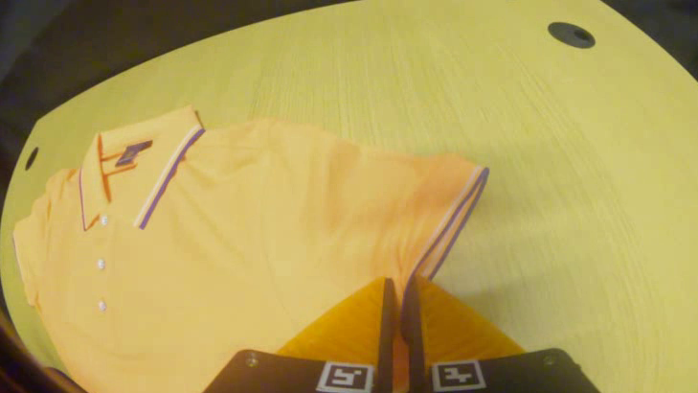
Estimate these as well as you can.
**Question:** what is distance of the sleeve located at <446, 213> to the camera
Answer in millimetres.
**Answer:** 157mm

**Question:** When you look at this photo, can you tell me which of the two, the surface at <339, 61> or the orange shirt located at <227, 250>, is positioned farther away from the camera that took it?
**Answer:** the surface at <339, 61>

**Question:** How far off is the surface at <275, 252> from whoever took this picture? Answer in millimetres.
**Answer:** 172mm

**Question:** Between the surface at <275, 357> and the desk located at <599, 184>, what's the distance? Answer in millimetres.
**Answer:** 196mm

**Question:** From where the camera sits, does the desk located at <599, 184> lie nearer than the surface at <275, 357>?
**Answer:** no

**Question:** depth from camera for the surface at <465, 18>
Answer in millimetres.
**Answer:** 259mm

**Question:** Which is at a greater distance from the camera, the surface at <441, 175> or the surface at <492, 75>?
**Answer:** the surface at <492, 75>

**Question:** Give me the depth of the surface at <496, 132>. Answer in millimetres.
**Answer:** 181mm

